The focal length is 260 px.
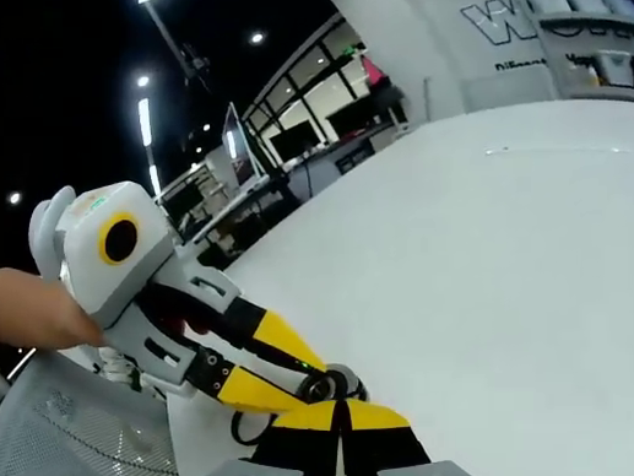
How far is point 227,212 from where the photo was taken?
64.9cm

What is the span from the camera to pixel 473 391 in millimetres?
95

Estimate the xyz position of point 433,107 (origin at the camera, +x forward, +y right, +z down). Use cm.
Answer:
(169.8, 86.7, -105.2)

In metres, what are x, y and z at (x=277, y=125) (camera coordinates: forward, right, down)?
(3.898, -0.653, -1.821)

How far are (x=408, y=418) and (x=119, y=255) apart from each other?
0.17 m

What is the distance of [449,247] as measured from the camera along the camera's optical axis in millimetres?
207

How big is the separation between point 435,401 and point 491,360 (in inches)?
1.49

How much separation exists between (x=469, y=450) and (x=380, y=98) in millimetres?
2505

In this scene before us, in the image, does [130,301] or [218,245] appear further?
[218,245]

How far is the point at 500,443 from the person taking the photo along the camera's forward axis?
0.06 meters

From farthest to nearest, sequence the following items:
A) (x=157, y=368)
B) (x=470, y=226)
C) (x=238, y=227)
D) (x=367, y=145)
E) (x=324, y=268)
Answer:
(x=238, y=227), (x=367, y=145), (x=324, y=268), (x=470, y=226), (x=157, y=368)

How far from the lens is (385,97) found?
2053 mm

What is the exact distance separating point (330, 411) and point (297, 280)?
0.752 ft

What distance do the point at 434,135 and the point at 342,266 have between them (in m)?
0.60

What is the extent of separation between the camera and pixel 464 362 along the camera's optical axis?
113 mm

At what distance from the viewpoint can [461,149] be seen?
0.43 m

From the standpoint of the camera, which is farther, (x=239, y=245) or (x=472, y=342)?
(x=239, y=245)

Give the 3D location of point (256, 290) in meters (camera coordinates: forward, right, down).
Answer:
(0.351, -0.085, 0.071)

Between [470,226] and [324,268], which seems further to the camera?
[324,268]

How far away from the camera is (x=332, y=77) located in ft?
9.49

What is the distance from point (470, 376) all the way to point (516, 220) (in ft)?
0.52

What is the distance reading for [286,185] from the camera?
0.77 metres

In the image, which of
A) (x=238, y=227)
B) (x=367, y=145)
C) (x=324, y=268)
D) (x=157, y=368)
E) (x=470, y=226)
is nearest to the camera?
(x=157, y=368)
